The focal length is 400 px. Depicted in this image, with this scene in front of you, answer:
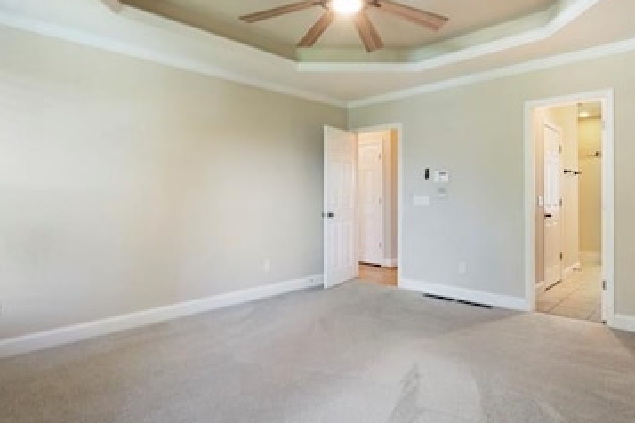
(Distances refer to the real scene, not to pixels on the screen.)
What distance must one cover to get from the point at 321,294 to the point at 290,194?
1262 millimetres

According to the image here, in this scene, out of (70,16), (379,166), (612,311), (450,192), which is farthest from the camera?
(379,166)

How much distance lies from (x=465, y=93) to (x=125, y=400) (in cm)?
425

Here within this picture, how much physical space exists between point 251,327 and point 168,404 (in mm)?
1327

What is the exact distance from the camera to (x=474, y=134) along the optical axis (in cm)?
443

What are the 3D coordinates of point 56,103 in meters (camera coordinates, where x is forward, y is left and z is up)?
(3.25, 2.08, 0.87)

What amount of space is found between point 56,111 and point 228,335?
7.58 ft

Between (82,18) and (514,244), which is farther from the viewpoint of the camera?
(514,244)

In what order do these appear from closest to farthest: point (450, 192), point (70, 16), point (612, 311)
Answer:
1. point (70, 16)
2. point (612, 311)
3. point (450, 192)

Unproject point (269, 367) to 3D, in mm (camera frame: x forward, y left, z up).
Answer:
(2917, 326, -1080)

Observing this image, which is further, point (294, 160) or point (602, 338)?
point (294, 160)

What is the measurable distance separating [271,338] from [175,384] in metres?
0.95

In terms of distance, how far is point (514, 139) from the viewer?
4.12 m

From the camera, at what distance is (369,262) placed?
7.11 metres

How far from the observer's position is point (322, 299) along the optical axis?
466cm

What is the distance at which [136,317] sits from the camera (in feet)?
12.3

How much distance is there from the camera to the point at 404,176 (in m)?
5.12

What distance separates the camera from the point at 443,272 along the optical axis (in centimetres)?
476

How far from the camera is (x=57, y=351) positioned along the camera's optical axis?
3.22m

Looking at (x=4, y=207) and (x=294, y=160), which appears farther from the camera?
(x=294, y=160)

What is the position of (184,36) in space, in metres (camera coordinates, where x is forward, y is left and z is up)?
(3.40, 1.13, 1.51)

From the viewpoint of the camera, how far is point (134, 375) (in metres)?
2.81

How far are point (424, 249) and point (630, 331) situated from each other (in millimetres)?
2103
